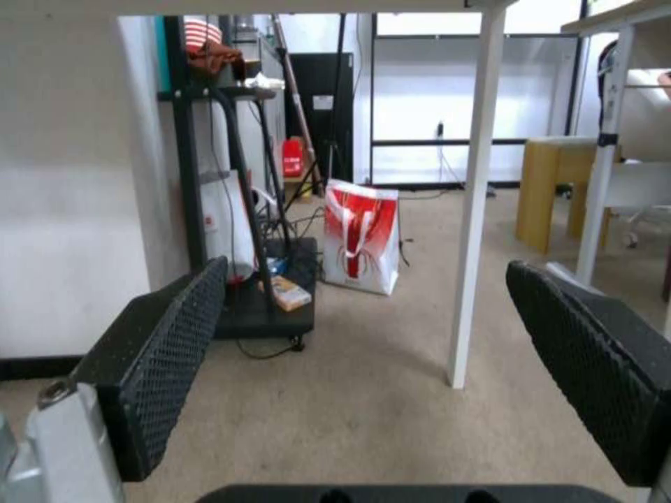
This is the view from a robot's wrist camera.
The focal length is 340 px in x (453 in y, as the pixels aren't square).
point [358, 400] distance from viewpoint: 85.4 cm
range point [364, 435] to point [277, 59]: 218.4 cm
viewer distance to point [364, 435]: 75.9 cm
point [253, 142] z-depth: 185.9 cm
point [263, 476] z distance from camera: 66.6 cm
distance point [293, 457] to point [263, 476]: 7.1 cm
